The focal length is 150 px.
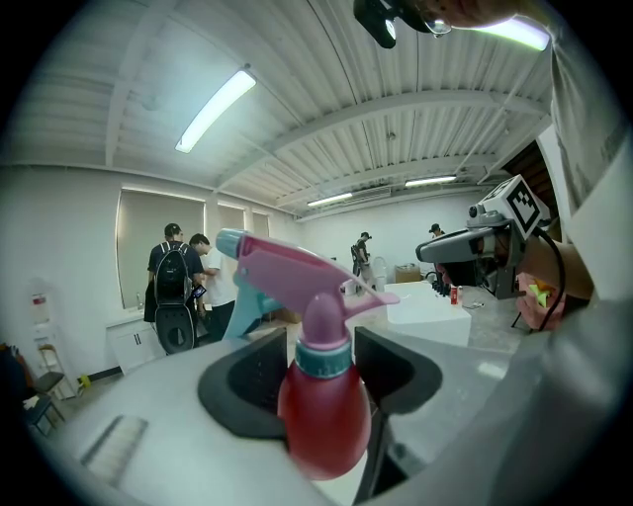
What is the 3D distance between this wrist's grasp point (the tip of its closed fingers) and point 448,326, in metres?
1.466

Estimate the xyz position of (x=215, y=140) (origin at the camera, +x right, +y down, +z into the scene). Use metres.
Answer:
(-1.362, -1.514, 1.451)

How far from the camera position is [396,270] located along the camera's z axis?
12.316 feet

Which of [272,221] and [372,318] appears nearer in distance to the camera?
[372,318]

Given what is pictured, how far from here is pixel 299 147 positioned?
198.4 cm

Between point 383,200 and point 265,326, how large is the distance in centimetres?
414.2

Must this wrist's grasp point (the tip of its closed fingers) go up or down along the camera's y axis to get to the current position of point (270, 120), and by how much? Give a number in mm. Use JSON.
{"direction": "up", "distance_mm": 1661}

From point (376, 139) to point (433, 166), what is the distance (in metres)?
1.432

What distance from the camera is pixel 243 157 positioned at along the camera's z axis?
6.485 ft

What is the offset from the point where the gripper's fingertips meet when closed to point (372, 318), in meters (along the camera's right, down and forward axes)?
(0.939, 1.066, 2.288)

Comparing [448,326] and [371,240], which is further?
[371,240]

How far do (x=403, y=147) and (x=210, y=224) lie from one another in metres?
3.782

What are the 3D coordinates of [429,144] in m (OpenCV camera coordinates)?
(1.933, -1.910, 1.864)

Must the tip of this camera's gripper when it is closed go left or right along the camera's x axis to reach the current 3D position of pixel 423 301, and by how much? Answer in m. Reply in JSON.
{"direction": "right", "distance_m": 1.171}

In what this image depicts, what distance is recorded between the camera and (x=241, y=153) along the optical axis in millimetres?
1867

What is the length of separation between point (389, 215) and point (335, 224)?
5.423 feet

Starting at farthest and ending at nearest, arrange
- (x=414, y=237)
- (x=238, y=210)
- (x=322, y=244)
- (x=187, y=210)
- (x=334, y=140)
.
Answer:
(x=322, y=244) > (x=414, y=237) > (x=238, y=210) > (x=187, y=210) > (x=334, y=140)

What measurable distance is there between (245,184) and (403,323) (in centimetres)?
349.7

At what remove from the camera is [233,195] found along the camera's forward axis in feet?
9.058

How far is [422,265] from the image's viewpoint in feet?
11.769

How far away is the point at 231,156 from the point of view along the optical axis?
187.1 cm

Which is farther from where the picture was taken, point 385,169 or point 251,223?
point 251,223

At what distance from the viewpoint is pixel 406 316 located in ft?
3.928

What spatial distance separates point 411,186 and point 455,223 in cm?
164.7

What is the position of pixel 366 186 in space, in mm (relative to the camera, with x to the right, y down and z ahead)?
(1257, -1784, 3570)

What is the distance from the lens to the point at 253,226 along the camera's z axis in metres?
3.555

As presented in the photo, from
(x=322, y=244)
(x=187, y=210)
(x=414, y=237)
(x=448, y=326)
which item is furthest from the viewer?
(x=322, y=244)
